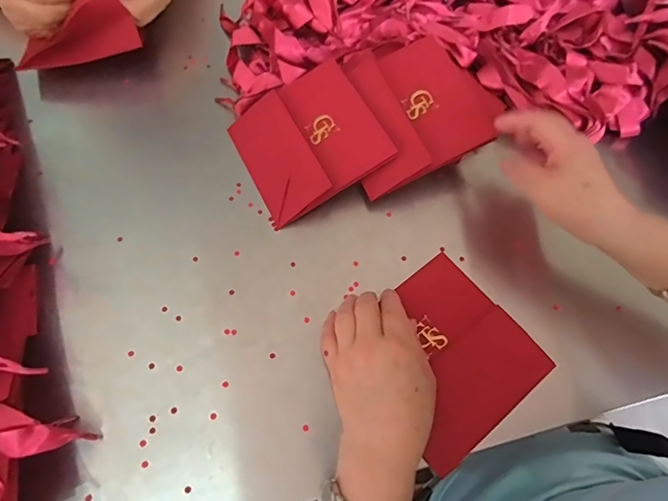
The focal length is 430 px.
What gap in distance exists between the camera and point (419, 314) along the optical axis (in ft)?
1.29

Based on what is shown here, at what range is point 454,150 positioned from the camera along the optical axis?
424 millimetres

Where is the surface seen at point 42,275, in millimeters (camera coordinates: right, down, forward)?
(-276, 24, 407)

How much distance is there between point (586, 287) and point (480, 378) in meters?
0.18

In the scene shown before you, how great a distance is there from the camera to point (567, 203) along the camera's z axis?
347 millimetres

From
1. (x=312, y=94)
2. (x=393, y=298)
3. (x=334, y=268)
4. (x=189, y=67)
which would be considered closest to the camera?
(x=393, y=298)

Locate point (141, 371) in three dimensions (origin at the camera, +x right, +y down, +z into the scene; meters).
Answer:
(-0.167, 0.105, 0.372)

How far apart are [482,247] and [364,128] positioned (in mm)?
211

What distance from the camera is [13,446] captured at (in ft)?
1.00

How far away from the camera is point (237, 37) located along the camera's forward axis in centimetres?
49.9

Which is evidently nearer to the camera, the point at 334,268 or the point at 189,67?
the point at 334,268

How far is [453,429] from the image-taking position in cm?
35.6

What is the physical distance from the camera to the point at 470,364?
37.8 centimetres

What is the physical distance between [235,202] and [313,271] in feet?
0.37

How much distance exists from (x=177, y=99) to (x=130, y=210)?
15.1 cm

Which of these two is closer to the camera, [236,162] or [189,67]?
[236,162]

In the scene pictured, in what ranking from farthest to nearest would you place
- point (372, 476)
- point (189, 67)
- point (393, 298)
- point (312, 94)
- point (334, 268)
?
point (189, 67), point (312, 94), point (334, 268), point (393, 298), point (372, 476)

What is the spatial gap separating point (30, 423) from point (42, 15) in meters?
0.41

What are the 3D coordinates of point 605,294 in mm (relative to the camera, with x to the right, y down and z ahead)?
(284, 46, 449)

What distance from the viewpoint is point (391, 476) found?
0.30m

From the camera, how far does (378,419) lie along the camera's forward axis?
1.039 ft

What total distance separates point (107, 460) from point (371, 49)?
0.47 meters
